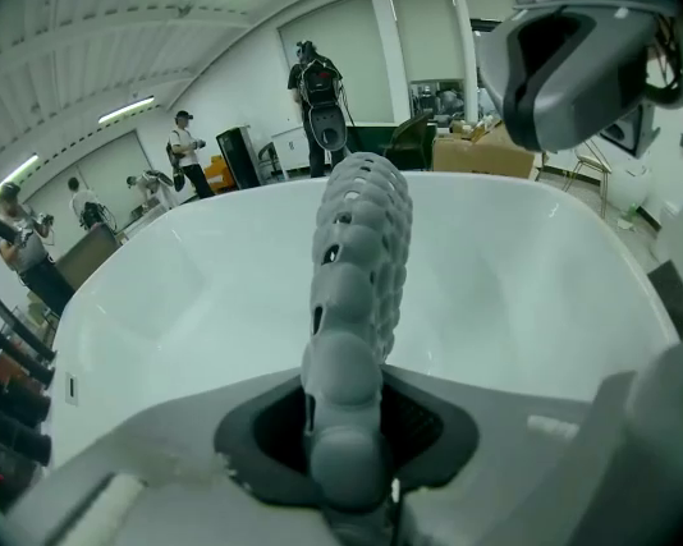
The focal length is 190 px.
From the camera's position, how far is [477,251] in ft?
1.233

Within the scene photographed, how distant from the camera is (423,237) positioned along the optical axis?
40.8 centimetres

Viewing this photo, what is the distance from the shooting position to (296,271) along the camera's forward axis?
2.119ft

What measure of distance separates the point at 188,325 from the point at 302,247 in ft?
2.360

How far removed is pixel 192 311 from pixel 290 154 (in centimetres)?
308.2

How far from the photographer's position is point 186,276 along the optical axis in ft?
2.692

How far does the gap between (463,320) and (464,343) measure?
0.224 ft

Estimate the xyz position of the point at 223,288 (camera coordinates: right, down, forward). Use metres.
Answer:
(-0.612, 0.082, 0.900)

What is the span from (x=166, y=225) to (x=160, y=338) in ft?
1.809

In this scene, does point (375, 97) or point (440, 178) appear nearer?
point (440, 178)

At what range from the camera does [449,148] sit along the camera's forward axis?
3.877 feet

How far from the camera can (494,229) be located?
0.332 meters

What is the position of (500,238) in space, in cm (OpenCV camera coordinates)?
(33.3, -7.0, 33.6)

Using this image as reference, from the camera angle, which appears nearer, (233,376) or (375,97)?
(233,376)

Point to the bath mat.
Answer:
(363, 256)

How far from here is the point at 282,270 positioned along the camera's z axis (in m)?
0.677

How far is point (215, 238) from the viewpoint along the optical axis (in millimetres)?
760

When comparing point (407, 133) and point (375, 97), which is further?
point (375, 97)
